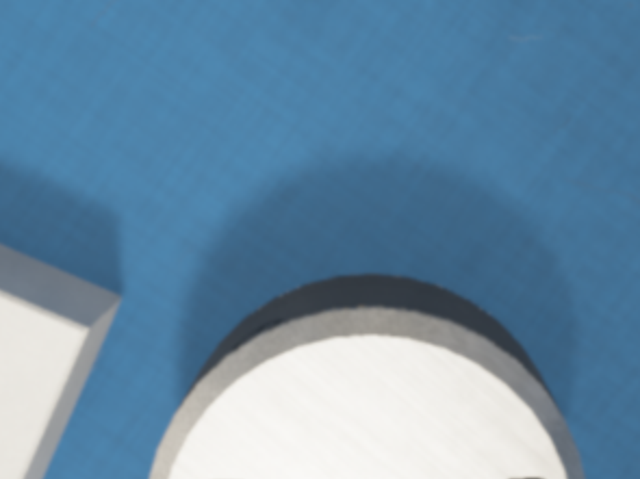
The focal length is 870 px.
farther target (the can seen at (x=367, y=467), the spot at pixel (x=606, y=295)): the spot at pixel (x=606, y=295)
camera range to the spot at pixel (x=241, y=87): 18.9 cm
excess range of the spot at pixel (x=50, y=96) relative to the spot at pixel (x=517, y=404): 2.9 cm
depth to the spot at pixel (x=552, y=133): 18.6 cm
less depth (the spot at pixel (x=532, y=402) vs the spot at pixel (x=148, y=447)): the spot at pixel (x=532, y=402)
